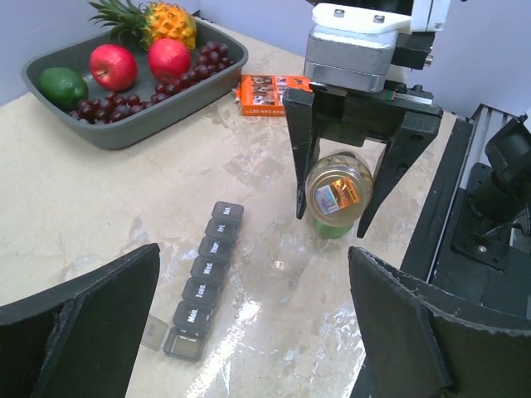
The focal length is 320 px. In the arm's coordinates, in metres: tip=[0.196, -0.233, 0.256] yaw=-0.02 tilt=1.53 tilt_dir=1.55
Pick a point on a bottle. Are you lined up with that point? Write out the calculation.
Bottle: pixel (340, 182)
Where the gripper would land if it went straight down: (252, 373)
Gap right in the image ≈ 0.055 m
Gap up in the image ≈ 0.067 m
Image right, in the arm's axes = (cos(yaw), sin(yaw)) = (cos(-0.02), sin(-0.02)) = (1.000, -0.020)
Image up, in the arm's axes = (-sin(yaw), cos(yaw)) = (0.020, 1.000)
Move = gap right × image right + gap up × image up = 0.055 × (1.000, -0.020) + 0.067 × (0.020, 1.000) = (0.056, 0.066) m
New position = tip + move = (0.196, -0.233) + (0.056, 0.066) = (0.252, -0.167) m
Distance to move = √(0.056² + 0.066²) = 0.087 m
Lined up (within 0.02 m)? 0.087 ≥ 0.02, so no
